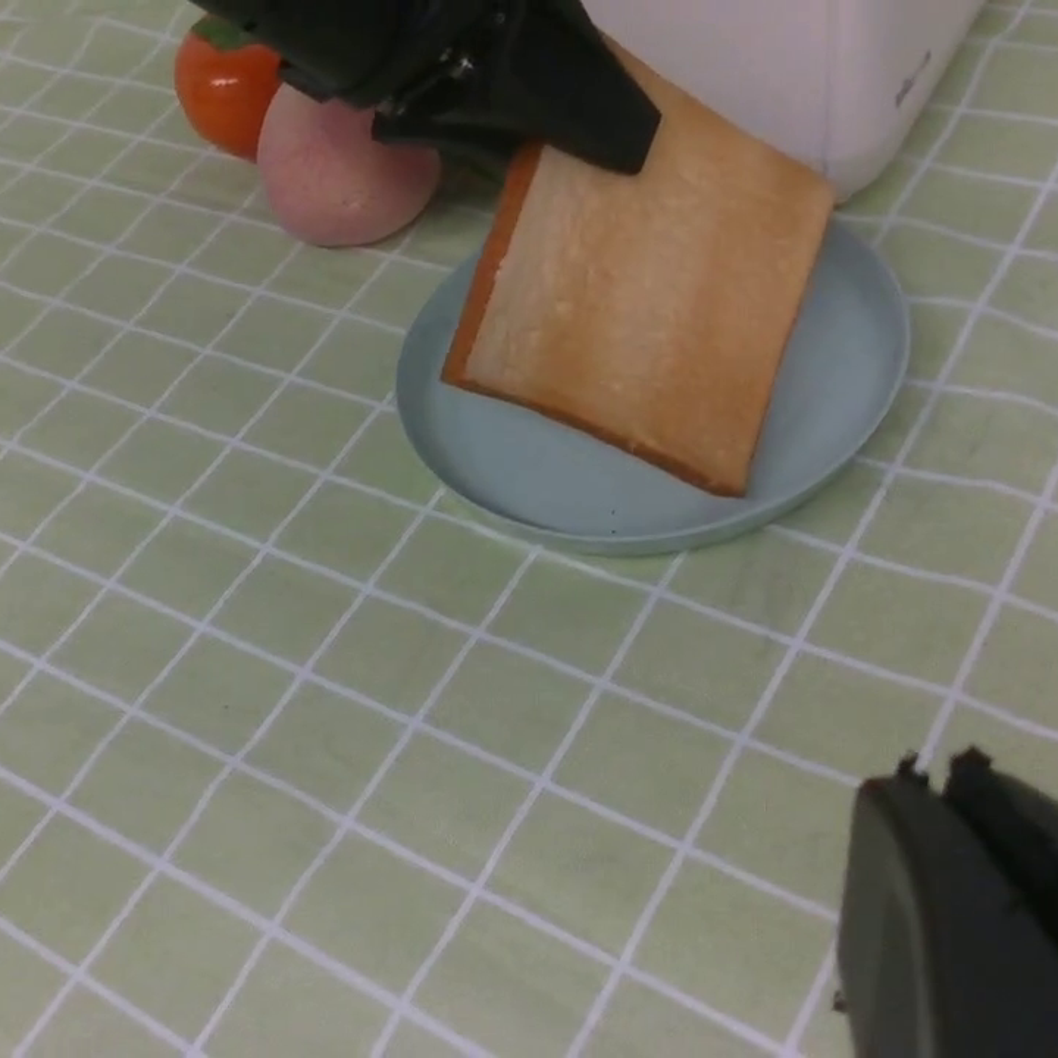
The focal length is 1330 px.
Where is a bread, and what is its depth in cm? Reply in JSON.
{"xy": [644, 269], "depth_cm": 43.6}
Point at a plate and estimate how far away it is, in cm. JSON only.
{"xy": [545, 482], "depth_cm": 48.5}
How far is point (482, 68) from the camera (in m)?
0.37
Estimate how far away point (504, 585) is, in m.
0.46
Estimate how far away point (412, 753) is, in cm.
42.9
